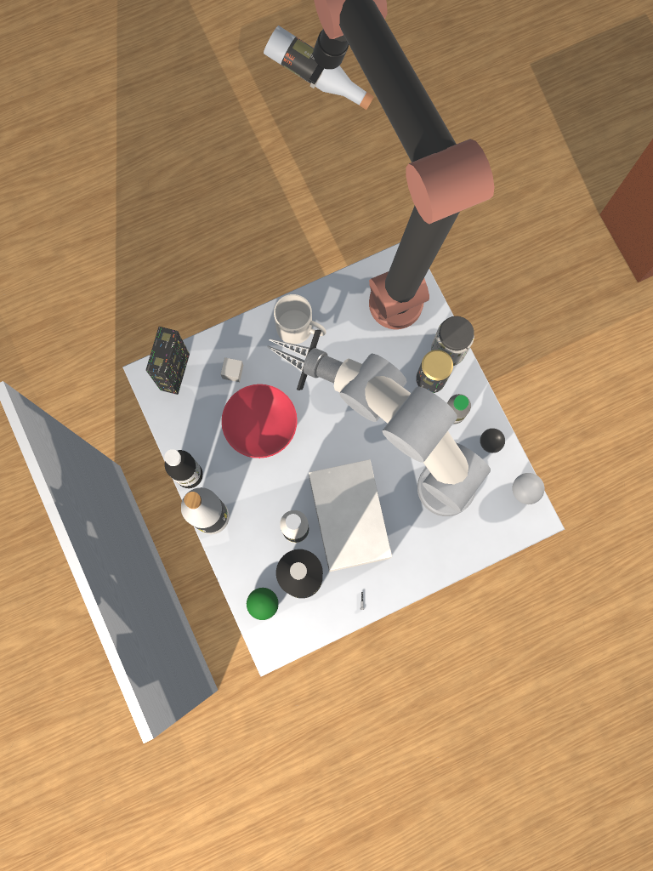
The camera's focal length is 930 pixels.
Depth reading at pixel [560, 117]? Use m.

3.15 m

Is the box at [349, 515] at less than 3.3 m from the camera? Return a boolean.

true

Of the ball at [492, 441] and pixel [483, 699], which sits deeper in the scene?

pixel [483, 699]

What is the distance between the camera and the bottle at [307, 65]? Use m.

1.82 m

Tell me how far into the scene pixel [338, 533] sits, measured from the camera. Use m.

1.89 m

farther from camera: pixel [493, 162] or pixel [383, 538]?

pixel [493, 162]

